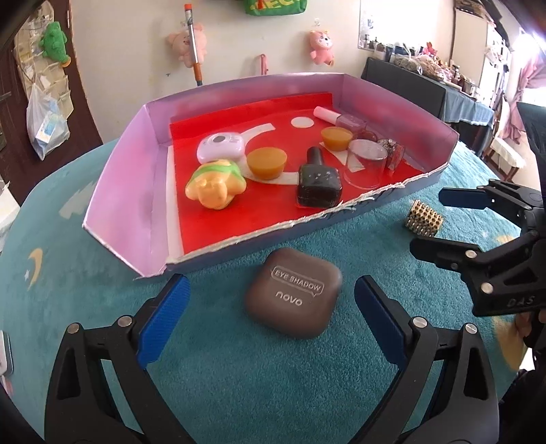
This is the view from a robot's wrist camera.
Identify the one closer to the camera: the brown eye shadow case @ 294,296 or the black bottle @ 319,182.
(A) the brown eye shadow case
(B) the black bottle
(A)
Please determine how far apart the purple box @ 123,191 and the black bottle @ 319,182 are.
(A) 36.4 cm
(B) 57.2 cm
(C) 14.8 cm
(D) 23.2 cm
(C)
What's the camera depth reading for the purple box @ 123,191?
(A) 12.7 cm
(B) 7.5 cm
(A)
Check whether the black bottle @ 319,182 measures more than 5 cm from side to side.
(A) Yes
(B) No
(B)
